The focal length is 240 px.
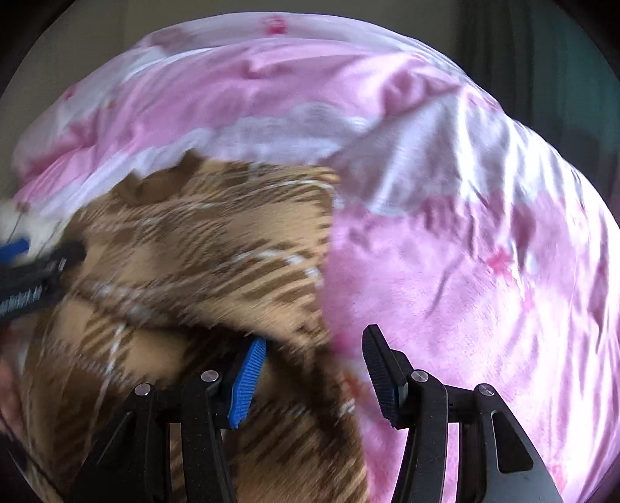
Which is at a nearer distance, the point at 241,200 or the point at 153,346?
the point at 153,346

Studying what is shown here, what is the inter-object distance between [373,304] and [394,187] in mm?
109

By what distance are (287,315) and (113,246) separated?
18.2 cm

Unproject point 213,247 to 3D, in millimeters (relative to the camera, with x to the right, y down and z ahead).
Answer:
(-61, -11, 137)

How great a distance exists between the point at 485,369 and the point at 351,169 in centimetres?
19.4

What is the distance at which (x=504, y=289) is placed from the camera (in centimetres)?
14.5

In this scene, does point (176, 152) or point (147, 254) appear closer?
point (147, 254)

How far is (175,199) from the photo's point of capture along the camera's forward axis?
0.635 feet

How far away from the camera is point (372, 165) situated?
0.642ft

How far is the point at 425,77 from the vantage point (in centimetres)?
21.8

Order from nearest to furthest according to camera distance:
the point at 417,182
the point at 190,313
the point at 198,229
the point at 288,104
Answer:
the point at 190,313 → the point at 198,229 → the point at 417,182 → the point at 288,104

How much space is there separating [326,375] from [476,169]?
221mm

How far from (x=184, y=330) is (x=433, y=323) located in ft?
0.513

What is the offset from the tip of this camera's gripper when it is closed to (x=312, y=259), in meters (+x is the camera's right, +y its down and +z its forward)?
(-0.001, -0.040, 0.009)

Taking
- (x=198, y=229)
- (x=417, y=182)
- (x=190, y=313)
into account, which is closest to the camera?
(x=190, y=313)

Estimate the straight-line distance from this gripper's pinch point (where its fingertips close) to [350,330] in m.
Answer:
0.023

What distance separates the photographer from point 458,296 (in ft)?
0.474

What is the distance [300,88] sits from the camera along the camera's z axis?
0.216 meters

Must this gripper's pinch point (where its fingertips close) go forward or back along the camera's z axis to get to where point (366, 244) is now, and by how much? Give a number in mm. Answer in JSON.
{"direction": "forward", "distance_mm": 42}

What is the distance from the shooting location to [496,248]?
0.164 metres

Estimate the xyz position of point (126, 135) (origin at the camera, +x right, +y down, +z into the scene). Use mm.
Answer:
(-276, -193, 233)

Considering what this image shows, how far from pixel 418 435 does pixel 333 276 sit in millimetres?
122

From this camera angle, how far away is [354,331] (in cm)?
13.7

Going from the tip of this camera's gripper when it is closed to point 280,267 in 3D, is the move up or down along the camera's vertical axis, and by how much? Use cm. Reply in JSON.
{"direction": "up", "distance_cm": 3.5}

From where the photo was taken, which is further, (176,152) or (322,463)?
(176,152)

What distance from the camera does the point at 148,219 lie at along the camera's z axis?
18.1cm

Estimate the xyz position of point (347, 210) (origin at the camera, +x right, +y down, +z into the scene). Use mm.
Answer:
(29, -47, 197)
